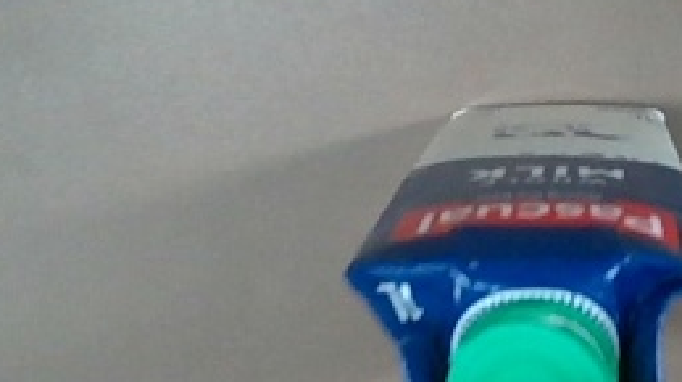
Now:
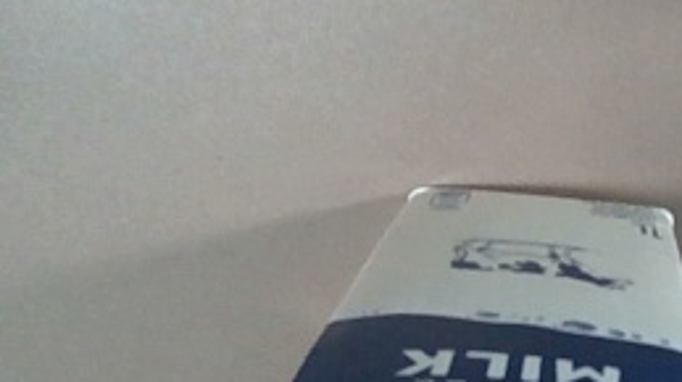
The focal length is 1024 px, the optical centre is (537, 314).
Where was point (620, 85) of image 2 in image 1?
[622, 23]
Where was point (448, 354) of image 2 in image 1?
[502, 169]
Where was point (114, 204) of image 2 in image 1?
[218, 129]
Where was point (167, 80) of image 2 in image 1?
[263, 26]
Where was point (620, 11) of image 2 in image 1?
out of view
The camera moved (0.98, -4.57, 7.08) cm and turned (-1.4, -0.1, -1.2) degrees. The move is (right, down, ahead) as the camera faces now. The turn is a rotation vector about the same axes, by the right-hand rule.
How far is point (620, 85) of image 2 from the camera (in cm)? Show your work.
Same point in image 1: (622, 23)
Lens distortion: small
Corrected for the turn = (622, 23) rotated by (1.4, 0.1, 1.2) degrees = (631, -2)
Shift in y = -2 - 85 = -87 px
Pixels from centre = -2 - 314 = -316 px
Depth = (focal length · move down - pixels from centre · move ahead) / shift = (1024 · (-4.57) - (-316) · 7.08) / (-87) = (-4679.68 - (-2237.28)) / (-87) = -2442.4 / (-87) = 28.1 cm
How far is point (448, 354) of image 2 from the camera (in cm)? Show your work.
Same point in image 1: (502, 169)
Lens distortion: small
Corrected for the turn = (502, 169) rotated by (1.4, 0.1, 1.2) degrees = (507, 143)
Shift in y = 143 - 354 = -211 px
Pixels from centre = 143 - 314 = -171 px
Depth = (focal length · move down - pixels from centre · move ahead) / shift = (1024 · (-4.57) - (-171) · 7.08) / (-211) = (-4679.68 - (-1210.68)) / (-211) = -3469 / (-211) = 16.4 cm
